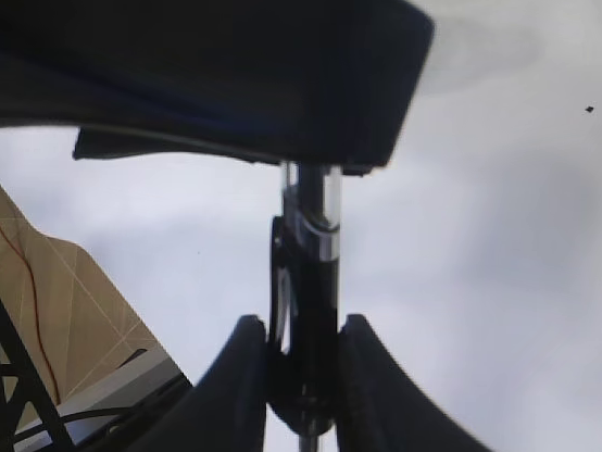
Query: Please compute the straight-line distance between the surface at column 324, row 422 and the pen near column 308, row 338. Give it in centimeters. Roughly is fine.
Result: That's roughly 2 centimeters.
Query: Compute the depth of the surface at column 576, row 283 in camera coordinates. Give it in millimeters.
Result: I'd say 356 millimeters.
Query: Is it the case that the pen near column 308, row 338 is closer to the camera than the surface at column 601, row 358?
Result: yep
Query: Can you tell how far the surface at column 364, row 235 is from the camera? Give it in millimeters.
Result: Roughly 399 millimeters.
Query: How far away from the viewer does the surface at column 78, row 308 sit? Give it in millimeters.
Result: I'd say 1365 millimeters.
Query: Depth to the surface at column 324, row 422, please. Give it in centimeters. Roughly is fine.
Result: I'd estimate 11 centimeters.
